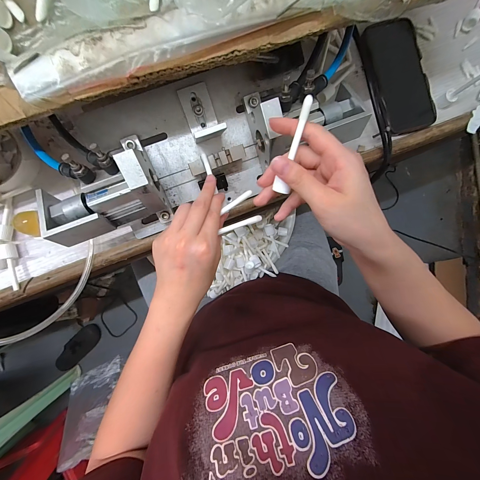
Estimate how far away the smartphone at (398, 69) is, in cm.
35.0
